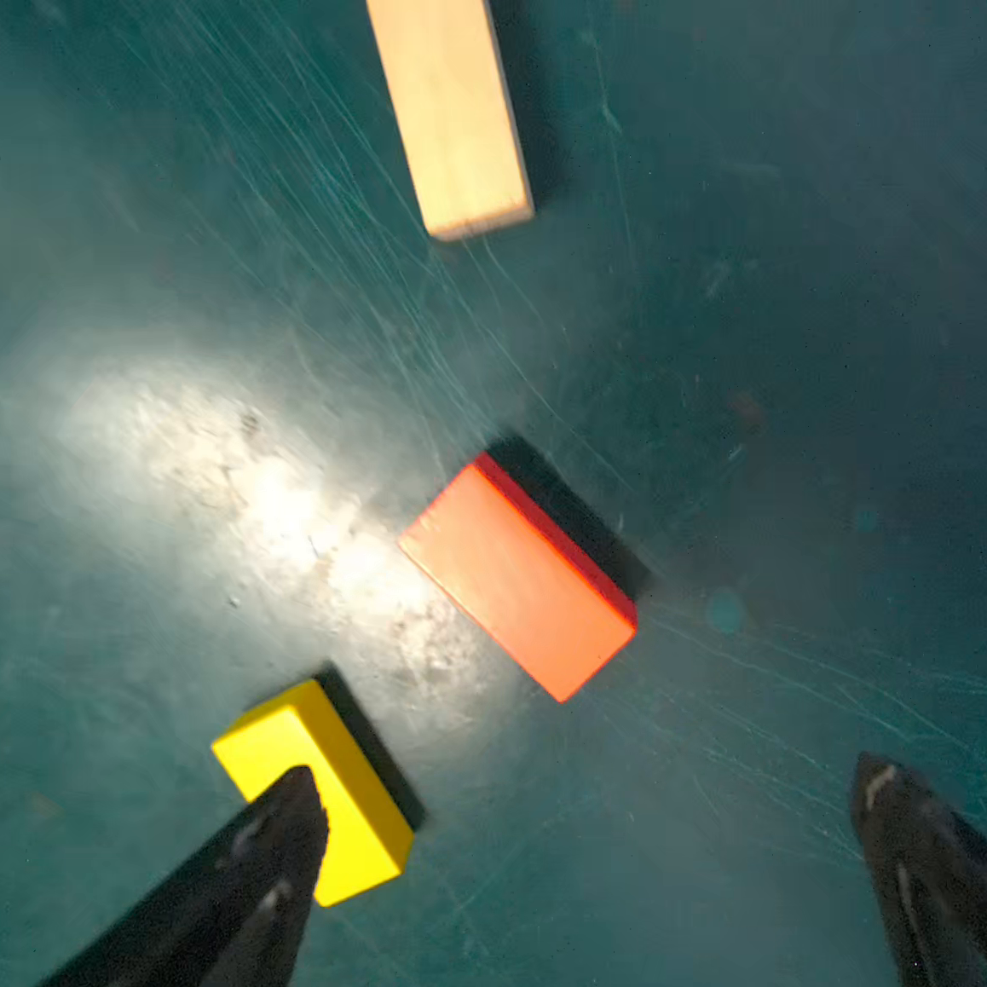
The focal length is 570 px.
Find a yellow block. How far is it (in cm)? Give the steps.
Pixel: (439, 48)
Endpoints: (398, 123), (507, 94)
Span in pixels = √((507 - 398)² + (123 - 94)²) = 113 px
Real span ≈ 2.5 cm
Depth = focal length · real span / span in pixels = 570 · 2.5 / 113 = 12.6 cm
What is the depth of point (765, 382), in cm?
15.5
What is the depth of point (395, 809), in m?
0.180
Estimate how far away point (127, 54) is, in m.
0.143
